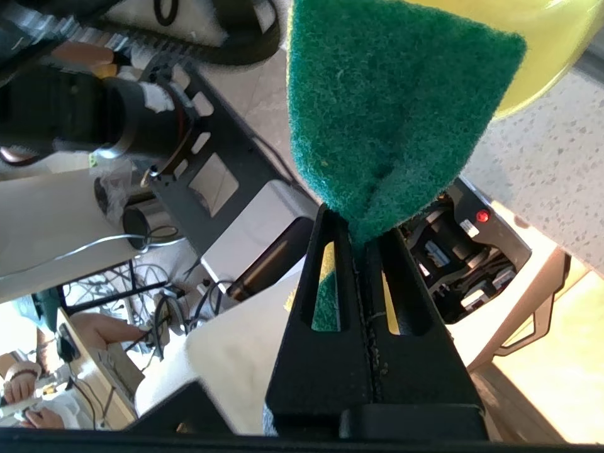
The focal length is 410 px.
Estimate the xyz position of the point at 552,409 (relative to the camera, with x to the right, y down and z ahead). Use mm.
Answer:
(729, 533, 1154)

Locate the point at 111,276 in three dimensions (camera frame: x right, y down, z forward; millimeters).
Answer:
(-1096, 287, 2376)

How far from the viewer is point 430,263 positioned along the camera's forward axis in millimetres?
1004

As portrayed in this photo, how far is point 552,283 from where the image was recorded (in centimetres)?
87.5

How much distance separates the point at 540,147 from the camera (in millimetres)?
279

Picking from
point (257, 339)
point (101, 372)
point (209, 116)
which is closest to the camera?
point (257, 339)

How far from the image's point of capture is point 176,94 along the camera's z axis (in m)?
0.476

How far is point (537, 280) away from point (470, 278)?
23.4cm

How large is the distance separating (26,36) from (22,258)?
5.697ft

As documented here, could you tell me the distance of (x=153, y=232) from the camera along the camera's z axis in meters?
1.721

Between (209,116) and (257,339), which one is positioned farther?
(209,116)

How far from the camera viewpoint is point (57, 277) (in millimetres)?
1630

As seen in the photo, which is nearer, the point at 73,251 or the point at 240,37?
the point at 240,37

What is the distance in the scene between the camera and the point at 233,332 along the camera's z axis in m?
0.239

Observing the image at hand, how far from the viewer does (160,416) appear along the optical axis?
19.5cm

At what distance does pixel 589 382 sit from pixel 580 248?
1081 millimetres

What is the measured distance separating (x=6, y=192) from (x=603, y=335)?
2.155 meters
